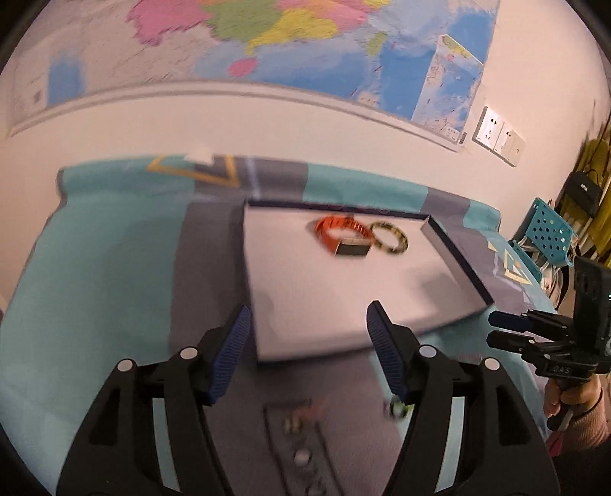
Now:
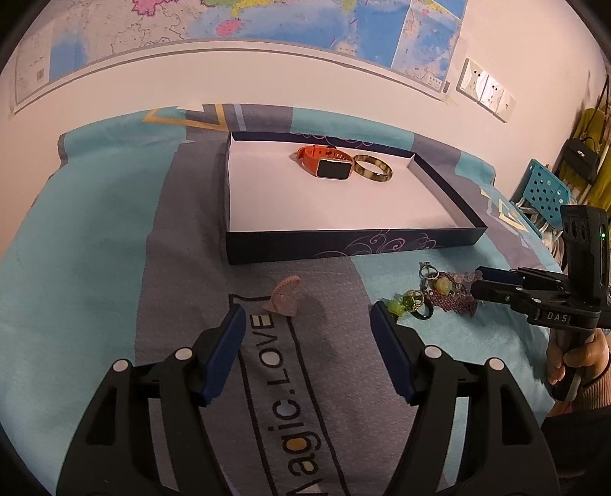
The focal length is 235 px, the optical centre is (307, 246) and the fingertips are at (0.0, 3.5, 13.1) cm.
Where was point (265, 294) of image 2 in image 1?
[293, 398]
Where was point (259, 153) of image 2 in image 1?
[274, 224]
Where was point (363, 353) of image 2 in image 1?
[376, 446]
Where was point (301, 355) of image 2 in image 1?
[327, 452]
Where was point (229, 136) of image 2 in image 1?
[244, 203]
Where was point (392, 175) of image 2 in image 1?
[407, 246]
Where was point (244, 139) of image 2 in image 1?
[260, 208]
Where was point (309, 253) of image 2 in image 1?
[332, 351]
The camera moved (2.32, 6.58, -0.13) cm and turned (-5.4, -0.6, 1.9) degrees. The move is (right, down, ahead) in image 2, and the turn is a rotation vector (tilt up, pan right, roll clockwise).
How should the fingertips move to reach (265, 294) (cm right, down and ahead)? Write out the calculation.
In image 1: (293, 398)
Lens distortion: too large to triangulate
Depth ≈ 15.5 cm
Right of the camera = (x − centre x) × depth ÷ focal length = (265 − 307) × 15.5 ÷ 235 = -2.8 cm
Down from the camera = (y − centre y) × depth ÷ focal length = (294 − 246) × 15.5 ÷ 235 = 3.2 cm
From the fingertips = (right, down, depth) − fingertips = (-2.8, 3.2, 15.5) − (0.0, 3.5, 13.1) = (-2.8, -0.3, 2.4) cm
Between the fingers? no
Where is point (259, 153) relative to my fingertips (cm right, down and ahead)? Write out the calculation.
In image 1: (274, 224)
Lens distortion: too large to triangulate
Depth ≈ 28.1 cm
Right of the camera ≈ -6.2 cm
Down from the camera ≈ -12.0 cm
From the fingertips = (right, down, depth) − fingertips = (-6.2, -12.0, 28.1) − (0.0, 3.5, 13.1) = (-6.2, -15.5, 15.0) cm
Between the fingers? no
